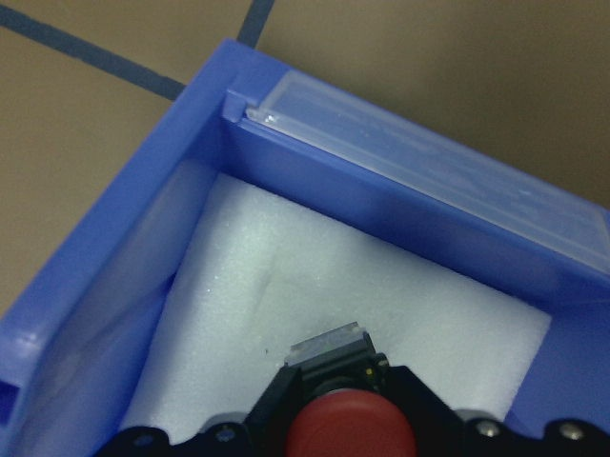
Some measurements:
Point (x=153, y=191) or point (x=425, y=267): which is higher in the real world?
point (x=153, y=191)
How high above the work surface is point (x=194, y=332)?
3.0 centimetres
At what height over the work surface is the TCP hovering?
7.7 centimetres
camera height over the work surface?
22.9 centimetres
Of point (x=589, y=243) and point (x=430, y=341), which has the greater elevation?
point (x=589, y=243)
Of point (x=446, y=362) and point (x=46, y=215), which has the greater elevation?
point (x=446, y=362)
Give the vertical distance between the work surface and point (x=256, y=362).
3.1 centimetres
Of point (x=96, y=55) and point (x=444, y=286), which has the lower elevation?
point (x=96, y=55)
